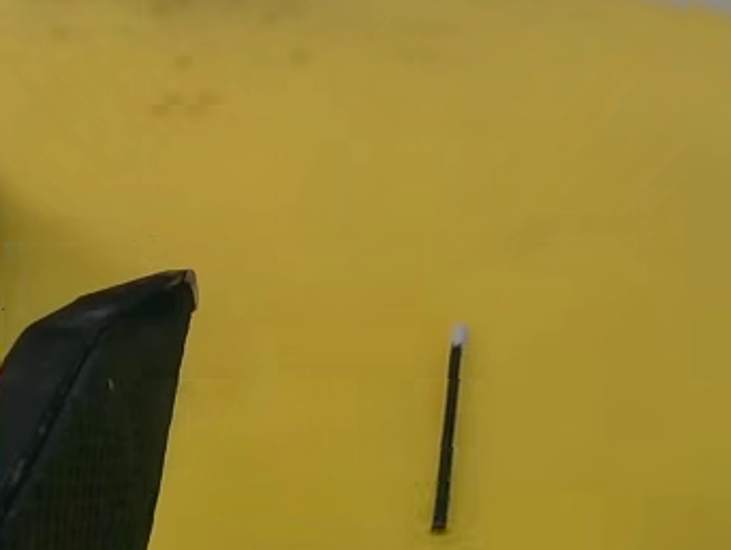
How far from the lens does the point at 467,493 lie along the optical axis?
0.176 m

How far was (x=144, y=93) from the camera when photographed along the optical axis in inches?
10.68

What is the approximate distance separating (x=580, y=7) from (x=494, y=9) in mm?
35

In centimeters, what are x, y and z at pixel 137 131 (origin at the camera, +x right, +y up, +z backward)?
(-7.0, 4.4, -25.7)

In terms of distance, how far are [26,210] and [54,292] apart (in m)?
0.033

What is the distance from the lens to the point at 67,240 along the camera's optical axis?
0.224m

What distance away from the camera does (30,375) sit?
0.073m

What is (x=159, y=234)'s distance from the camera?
226mm

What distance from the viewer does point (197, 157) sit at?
24.9 centimetres

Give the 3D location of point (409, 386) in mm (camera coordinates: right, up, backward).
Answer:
(10, -25, -195)

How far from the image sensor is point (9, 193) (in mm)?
236

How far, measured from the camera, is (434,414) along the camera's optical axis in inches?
7.46

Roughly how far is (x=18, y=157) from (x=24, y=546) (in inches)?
8.11

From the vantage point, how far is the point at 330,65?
286mm

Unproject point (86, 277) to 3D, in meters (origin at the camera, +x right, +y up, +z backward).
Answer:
(-0.070, 0.000, -0.215)
